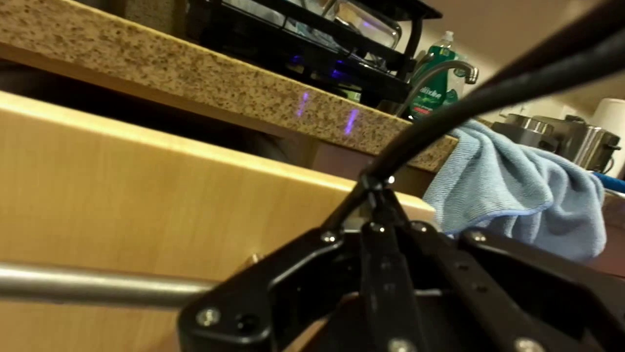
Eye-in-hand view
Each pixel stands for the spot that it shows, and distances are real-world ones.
Q: How far is the point at (367, 216) from the point at (445, 56)? Reply in plain English.
A: The 3D distance between the point at (367, 216) and the point at (445, 56) comes to 93.3 cm.
Q: Estimate depth: the point at (541, 152). Reply in plain English.
A: From where the picture was taken, the point at (541, 152) is about 44.0 cm away.
Q: Depth to the point at (3, 80), please. Reply in plain English.
A: The photo places the point at (3, 80) at a depth of 30.1 cm.
Q: How long would a straight line from the point at (308, 121) to the point at (304, 48) be? Reply in plain English.
A: The distance of the point at (308, 121) from the point at (304, 48) is about 12.8 cm.
Q: For the log: distance between the point at (541, 152) and the point at (3, 80)? Reply in plain English.
A: The Euclidean distance from the point at (541, 152) to the point at (3, 80) measures 55.9 cm.
